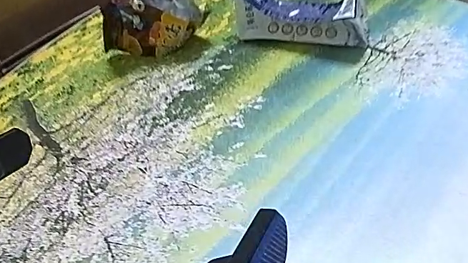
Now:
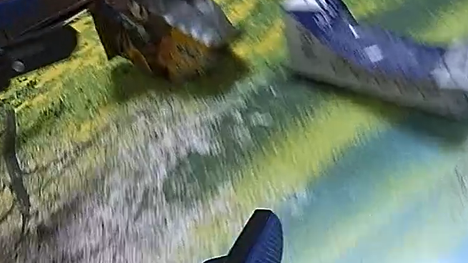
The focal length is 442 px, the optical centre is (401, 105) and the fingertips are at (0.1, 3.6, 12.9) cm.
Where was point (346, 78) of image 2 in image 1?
[277, 34]
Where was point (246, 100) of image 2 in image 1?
[212, 59]
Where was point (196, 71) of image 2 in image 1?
[176, 46]
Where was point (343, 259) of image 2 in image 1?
[290, 126]
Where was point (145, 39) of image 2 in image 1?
[139, 27]
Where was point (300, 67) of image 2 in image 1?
[245, 35]
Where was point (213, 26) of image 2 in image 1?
[190, 11]
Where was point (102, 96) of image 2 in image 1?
[105, 76]
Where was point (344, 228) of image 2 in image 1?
[288, 111]
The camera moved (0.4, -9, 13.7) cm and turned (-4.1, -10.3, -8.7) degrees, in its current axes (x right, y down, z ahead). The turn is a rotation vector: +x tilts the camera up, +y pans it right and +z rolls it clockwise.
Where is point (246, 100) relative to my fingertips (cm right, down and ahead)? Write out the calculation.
Match in image 1: (212, 59)
Lens distortion: too large to triangulate
Estimated depth ≈ 27.0 cm
Right of the camera ≈ -9.9 cm
Down from the camera ≈ -0.3 cm
From the fingertips = (right, down, depth) - fingertips = (-9.9, -0.3, 27.0) - (0.1, 3.6, 12.9) = (-10.0, -3.9, 14.1) cm
Would closing now pinch that exact spot? no
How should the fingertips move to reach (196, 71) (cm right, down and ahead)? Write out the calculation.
Match in image 1: (176, 46)
Lens distortion: too large to triangulate
Estimated depth ≈ 27.4 cm
Right of the camera ≈ -13.8 cm
Down from the camera ≈ -2.3 cm
From the fingertips = (right, down, depth) - fingertips = (-13.8, -2.3, 27.4) - (0.1, 3.6, 12.9) = (-13.9, -5.9, 14.5) cm
Would closing now pinch that exact spot? no
